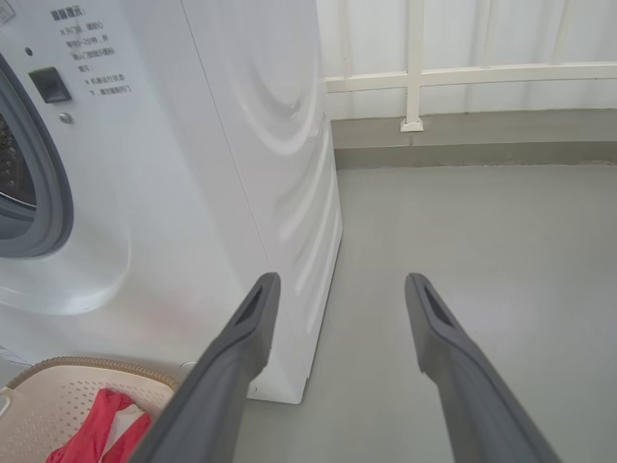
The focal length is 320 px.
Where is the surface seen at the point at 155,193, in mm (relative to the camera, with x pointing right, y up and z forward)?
(-118, 29, 255)

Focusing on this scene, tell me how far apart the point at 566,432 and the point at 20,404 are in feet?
2.611

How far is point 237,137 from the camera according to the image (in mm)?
295

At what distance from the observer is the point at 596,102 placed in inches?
42.11

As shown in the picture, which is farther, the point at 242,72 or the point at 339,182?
the point at 339,182

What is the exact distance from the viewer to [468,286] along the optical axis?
633 millimetres

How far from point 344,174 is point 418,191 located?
27.7 centimetres

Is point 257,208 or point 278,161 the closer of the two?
point 257,208

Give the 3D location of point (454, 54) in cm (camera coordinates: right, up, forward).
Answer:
(48.8, 59.2, 105.3)

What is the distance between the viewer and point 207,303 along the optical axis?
1.103ft

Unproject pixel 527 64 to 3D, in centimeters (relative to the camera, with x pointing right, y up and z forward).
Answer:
(70.2, 53.9, 98.4)

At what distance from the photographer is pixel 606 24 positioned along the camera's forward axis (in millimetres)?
866

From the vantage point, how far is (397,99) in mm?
1191

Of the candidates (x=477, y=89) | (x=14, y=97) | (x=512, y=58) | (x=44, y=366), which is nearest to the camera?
(x=14, y=97)

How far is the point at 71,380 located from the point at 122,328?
18.1 centimetres

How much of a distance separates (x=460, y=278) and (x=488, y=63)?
77.2cm

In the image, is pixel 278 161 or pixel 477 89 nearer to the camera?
pixel 278 161

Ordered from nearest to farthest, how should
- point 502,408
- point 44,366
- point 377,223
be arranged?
1. point 502,408
2. point 44,366
3. point 377,223

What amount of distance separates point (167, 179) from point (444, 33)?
113.0cm

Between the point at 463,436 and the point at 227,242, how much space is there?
0.801ft

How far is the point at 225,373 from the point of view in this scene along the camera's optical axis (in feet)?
0.229

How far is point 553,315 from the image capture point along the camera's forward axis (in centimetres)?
54.2

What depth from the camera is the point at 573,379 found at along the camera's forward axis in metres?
0.445
